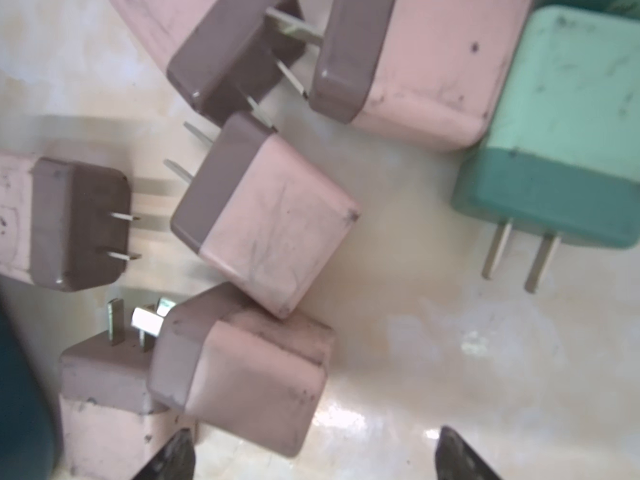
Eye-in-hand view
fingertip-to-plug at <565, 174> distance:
0.095 m
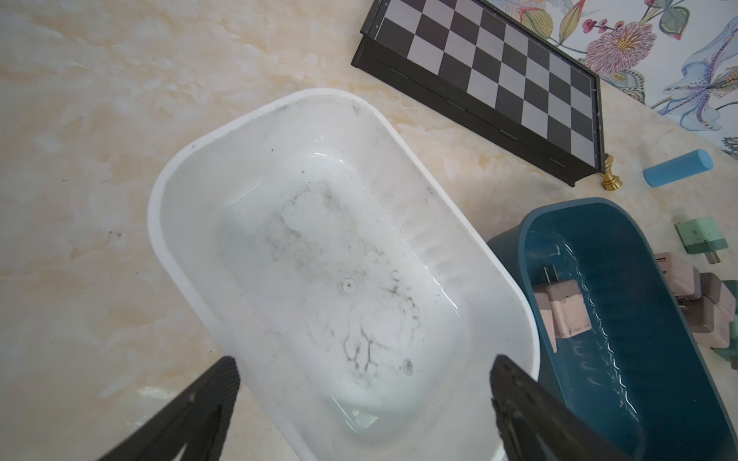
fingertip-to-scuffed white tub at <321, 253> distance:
0.129 m
